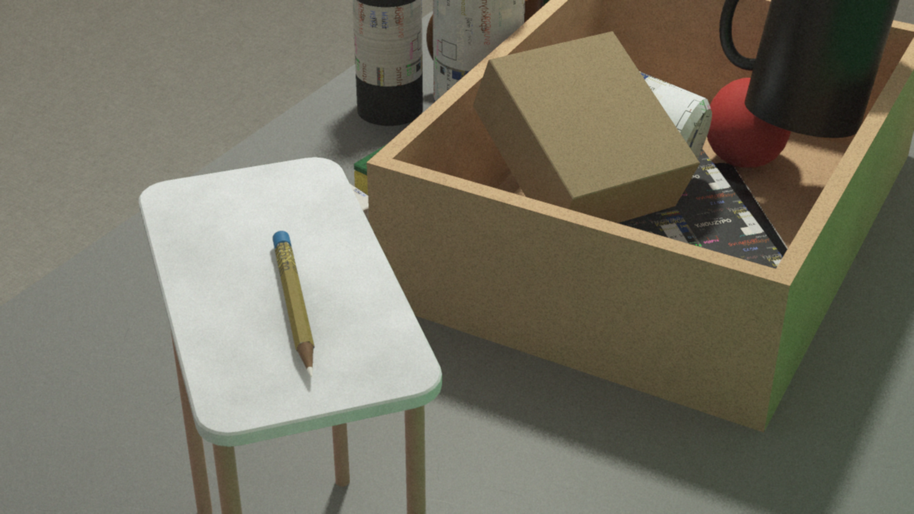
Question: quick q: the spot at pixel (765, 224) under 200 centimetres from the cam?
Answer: yes

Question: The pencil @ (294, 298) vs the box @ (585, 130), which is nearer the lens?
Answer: the pencil

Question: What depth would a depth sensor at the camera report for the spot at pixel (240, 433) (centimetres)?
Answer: 57.7 centimetres

